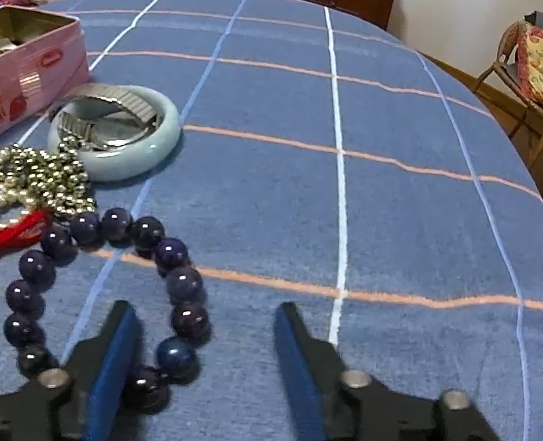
1. How distant is pixel (177,24) from pixel (204,94)? In millimetres, please.
125 mm
2. How distant is pixel (367,11) from pixel (359,310)? In millimetres, please.
1630 mm
3. How distant is pixel (186,27) from pixel (412,383)? In millimetres, please.
311 mm
4. How far does pixel (408,60) lie from the point of view of this shot? In millimetres, please.
290 mm
5. what is distance of pixel (204,94) to the camera
In millimetres, please.
217 mm
6. Pick the nearer of pixel (367,11) and pixel (412,383).
pixel (412,383)
